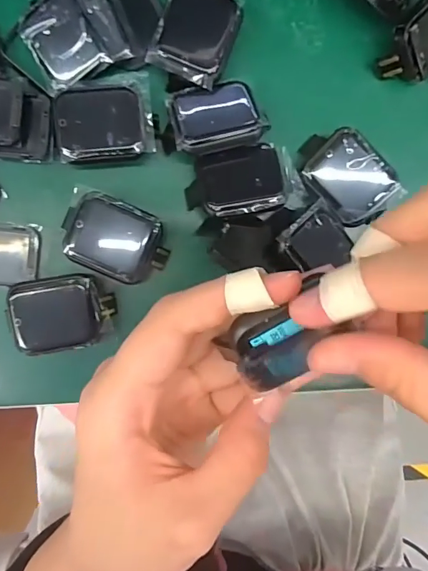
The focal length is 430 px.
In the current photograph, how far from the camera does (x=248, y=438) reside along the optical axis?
0.490 ft

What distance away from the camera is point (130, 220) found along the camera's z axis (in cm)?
20.7

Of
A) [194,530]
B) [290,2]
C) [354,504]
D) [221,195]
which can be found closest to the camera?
[194,530]

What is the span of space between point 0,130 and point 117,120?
0.060 m

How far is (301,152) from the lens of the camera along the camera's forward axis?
0.754ft

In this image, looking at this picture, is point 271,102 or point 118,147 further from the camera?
point 271,102

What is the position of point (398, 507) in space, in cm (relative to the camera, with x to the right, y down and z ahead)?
(17.2, 20.7, 39.9)

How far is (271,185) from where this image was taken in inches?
8.15

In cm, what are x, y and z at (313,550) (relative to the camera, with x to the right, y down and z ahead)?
(7.9, 21.1, 34.0)

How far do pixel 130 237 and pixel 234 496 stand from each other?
123mm

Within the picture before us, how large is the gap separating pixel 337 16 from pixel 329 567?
1.261 ft

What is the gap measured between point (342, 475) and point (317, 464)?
0.022 metres

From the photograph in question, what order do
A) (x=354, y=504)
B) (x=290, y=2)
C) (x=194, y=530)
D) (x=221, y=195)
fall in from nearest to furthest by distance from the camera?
(x=194, y=530) < (x=221, y=195) < (x=290, y=2) < (x=354, y=504)

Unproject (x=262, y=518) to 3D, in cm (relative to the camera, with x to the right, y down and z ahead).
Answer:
(3.8, 18.2, 33.3)

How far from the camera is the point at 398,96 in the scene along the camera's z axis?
0.231 m

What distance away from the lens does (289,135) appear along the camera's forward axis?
0.745 ft

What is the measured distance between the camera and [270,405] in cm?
15.9

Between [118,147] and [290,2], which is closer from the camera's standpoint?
[118,147]

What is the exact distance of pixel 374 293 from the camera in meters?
0.111

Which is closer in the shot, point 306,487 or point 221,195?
point 221,195

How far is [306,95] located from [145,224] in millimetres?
110

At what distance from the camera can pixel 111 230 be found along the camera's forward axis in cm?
20.6
